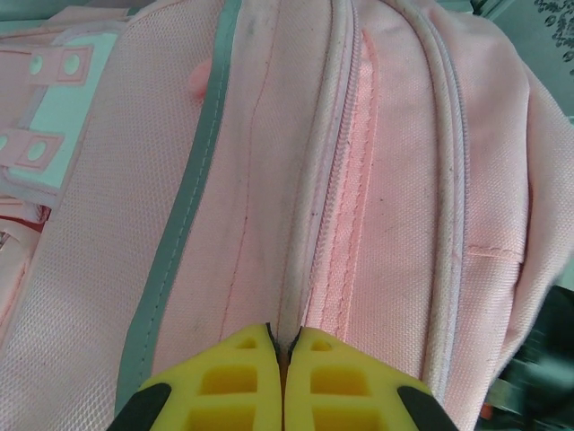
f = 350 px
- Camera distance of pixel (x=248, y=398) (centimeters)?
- It's about 6.0cm away.
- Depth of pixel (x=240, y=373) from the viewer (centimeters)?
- Close to 7.1cm.
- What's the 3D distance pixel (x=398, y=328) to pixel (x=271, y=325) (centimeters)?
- It comes to 4.2cm.
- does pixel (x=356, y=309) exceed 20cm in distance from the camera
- No.
